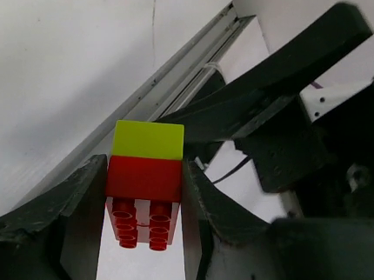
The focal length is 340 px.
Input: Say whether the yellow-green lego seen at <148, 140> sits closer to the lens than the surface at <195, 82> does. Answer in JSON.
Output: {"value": true}
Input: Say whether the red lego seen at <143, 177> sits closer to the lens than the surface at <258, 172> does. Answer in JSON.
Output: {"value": true}
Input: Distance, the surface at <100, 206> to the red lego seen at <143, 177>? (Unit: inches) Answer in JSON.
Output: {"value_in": 1}
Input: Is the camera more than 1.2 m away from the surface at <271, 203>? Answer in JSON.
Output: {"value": false}
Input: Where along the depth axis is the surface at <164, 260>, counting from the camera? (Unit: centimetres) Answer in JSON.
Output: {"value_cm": 50}
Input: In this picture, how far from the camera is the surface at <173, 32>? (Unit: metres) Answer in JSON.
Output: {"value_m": 0.51}
